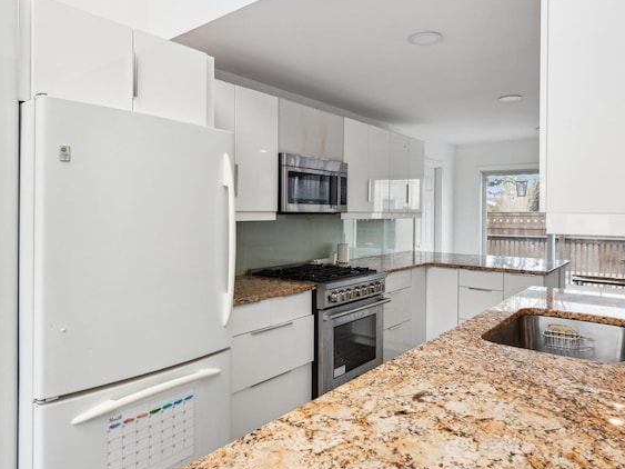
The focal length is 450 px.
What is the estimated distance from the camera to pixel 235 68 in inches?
119

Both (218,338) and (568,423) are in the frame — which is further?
(218,338)

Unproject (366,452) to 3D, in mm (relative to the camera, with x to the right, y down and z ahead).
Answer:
(99, 395, 804)

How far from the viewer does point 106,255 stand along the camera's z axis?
1570 mm

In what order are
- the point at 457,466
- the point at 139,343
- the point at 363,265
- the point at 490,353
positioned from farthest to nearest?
the point at 363,265 > the point at 139,343 > the point at 490,353 > the point at 457,466

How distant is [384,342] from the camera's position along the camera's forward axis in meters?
3.60

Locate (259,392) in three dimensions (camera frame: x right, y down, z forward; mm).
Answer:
(-291, 865, 2434)

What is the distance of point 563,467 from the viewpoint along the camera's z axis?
76 cm

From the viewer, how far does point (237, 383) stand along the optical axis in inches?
90.0

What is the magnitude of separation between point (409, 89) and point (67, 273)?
114 inches

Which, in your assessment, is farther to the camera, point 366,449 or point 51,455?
point 51,455

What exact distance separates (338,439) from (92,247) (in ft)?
3.64

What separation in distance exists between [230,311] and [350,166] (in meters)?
1.95

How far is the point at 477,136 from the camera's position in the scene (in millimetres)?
5601

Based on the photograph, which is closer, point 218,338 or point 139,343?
point 139,343

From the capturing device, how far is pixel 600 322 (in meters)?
1.83

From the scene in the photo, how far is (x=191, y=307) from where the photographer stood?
1.85 meters

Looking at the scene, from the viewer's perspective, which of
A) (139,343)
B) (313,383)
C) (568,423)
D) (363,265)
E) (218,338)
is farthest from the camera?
(363,265)

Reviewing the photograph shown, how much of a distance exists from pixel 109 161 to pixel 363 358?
2267mm

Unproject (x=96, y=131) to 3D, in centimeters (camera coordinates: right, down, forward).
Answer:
(-74, -35, 155)

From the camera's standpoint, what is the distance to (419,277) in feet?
13.6

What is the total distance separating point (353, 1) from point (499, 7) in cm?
68

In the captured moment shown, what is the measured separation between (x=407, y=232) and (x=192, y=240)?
3928 millimetres
